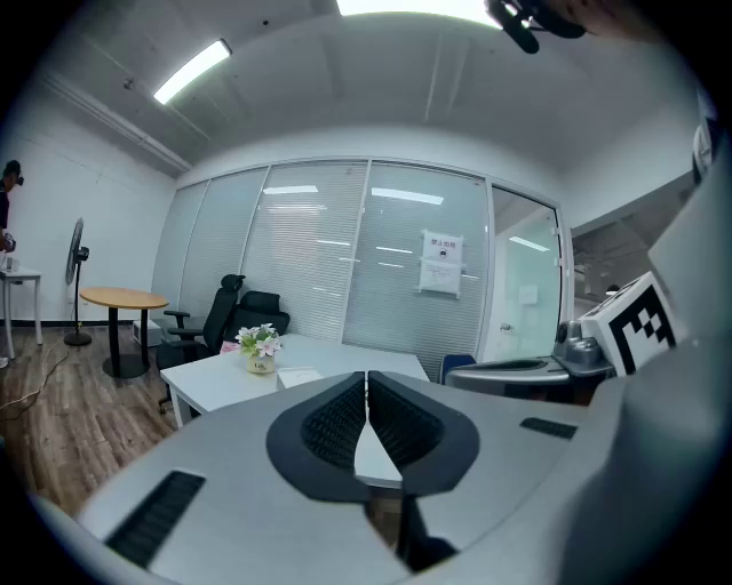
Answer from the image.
Operator: What's farther from the viewpoint: pixel (276, 210) or pixel (255, 307)?
Robot: That's pixel (276, 210).
Operator: What distance is pixel (323, 171) from the camera at in centimetres?
Robot: Pixel (323, 171) sits about 144 centimeters away.
Operator: How far does pixel (272, 278) sit from pixel (374, 175) in centimetres?
Robot: Just about 128 centimeters.
Operator: pixel (374, 175) further than 100 centimeters from cam
(Y/N)
Robot: Y
